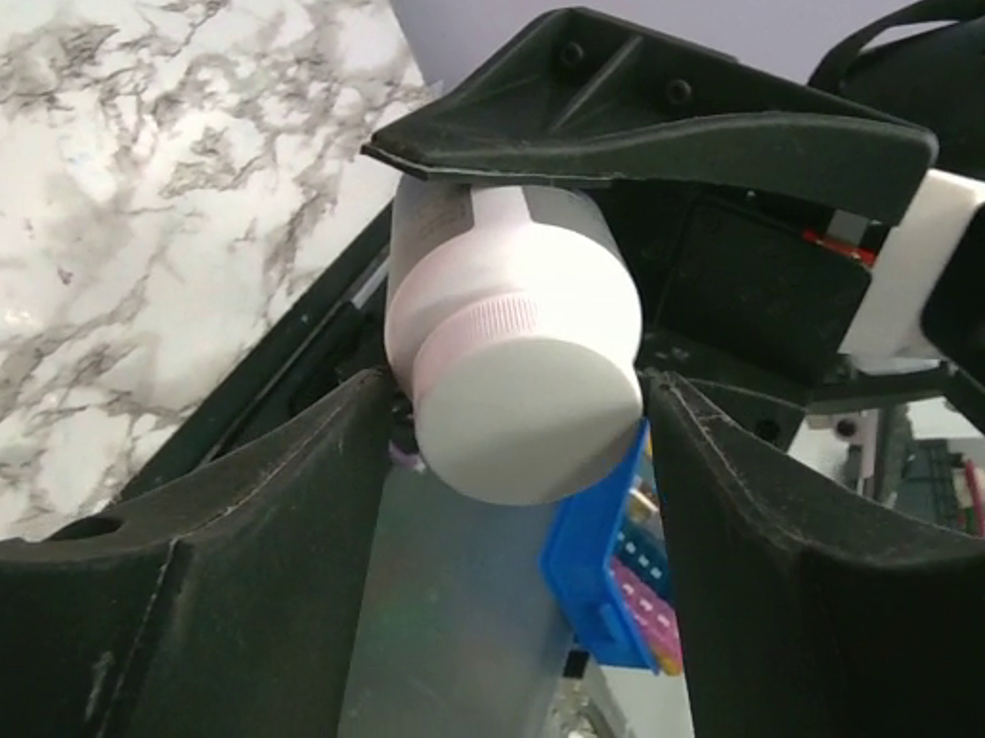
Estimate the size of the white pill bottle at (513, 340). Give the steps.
True size ≈ 5.8 cm
Edges: (513, 188), (513, 503)
Size in pixels = 503 − 188 = 315 px
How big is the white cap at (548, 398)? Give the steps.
True size ≈ 3.8 cm
Edges: (414, 398), (641, 398)
Size in pixels = 641 − 414 = 227 px
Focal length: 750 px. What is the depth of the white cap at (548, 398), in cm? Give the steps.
Distance = focal length × true size / size in pixels = 750 × 3.8 / 227 = 12.6 cm
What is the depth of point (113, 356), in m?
0.413
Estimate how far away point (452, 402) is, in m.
0.122
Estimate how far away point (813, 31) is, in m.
0.663
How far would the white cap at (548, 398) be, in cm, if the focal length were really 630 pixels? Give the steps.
Distance = focal length × true size / size in pixels = 630 × 3.8 / 227 = 10.5 cm
